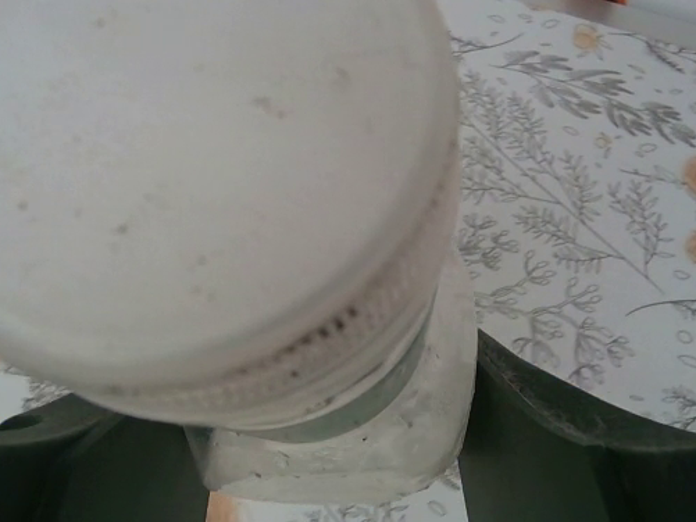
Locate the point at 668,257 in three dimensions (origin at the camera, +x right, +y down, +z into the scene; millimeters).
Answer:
(156, -2, 265)

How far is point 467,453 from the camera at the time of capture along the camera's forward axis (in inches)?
4.76

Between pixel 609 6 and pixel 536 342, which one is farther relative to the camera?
pixel 609 6

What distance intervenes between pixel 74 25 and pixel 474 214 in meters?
0.243

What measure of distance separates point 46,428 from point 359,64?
2.41 inches

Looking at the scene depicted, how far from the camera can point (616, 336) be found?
0.832 feet

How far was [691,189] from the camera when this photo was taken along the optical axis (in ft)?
0.907

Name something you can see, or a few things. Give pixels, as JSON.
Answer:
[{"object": "capped bottle", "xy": [311, 425]}]

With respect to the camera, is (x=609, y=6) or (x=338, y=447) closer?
(x=338, y=447)

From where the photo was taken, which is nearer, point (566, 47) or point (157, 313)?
point (157, 313)

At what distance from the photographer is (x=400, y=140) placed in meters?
0.049

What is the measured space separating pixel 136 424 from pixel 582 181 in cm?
26.0

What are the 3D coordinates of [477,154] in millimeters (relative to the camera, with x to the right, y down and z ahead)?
(69, -57, 291)

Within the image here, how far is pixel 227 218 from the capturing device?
4.8 centimetres

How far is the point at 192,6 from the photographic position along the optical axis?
5.4cm

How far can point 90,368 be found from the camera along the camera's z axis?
0.149ft

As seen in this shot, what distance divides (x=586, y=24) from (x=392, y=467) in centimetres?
30.8

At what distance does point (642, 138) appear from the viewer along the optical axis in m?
0.288
